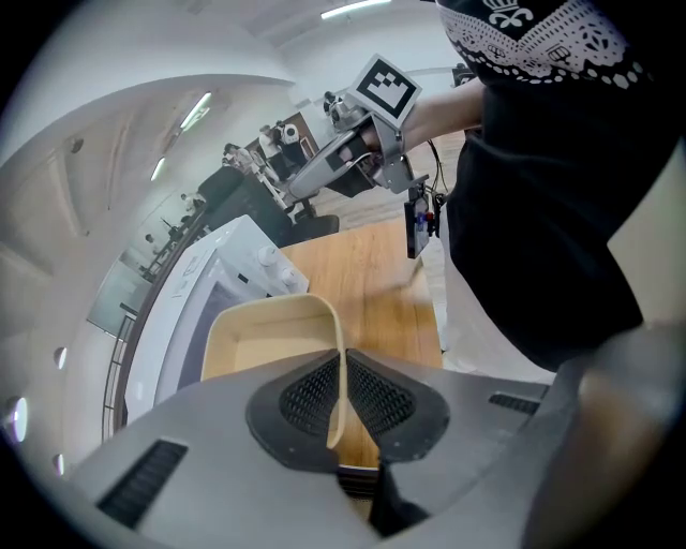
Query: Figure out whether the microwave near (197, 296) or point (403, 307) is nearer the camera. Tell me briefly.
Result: The microwave near (197, 296) is the nearer one.
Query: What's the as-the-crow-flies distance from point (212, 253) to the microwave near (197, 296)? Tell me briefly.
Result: Close to 74 millimetres.
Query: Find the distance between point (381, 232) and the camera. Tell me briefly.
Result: I'd say 468 millimetres.
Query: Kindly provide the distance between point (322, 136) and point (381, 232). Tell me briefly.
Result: The distance is about 4722 millimetres.
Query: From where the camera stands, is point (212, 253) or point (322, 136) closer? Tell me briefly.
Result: Point (212, 253), I think.
